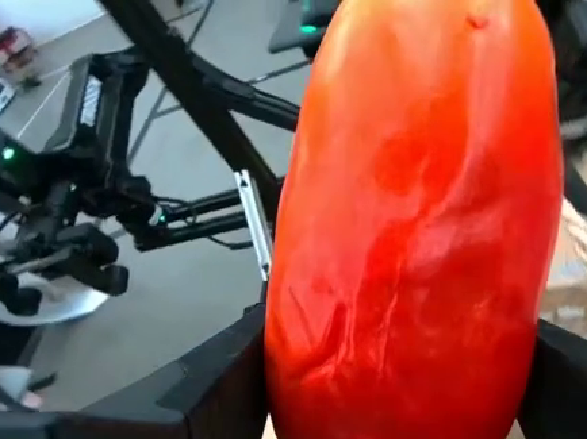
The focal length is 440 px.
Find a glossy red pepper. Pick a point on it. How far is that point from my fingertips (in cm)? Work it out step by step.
Where the fingertips would meet: at (391, 318), depth: about 10.9 cm
Glossy red pepper: at (424, 193), depth: about 7.1 cm
Ahead = object depth - fingertip depth = 7.1 - 10.9 = -3.8 cm
Right of the fingertips: about 0.2 cm
Down from the fingertips: about -2.6 cm
Straight-line distance = sqrt(ahead^2 + right^2 + down^2) = sqrt((-3.8)^2 + 0.2^2 + (-2.6)^2) = 4.6 cm
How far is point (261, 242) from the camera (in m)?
0.599
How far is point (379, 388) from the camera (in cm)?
7.6
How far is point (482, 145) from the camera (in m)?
0.070
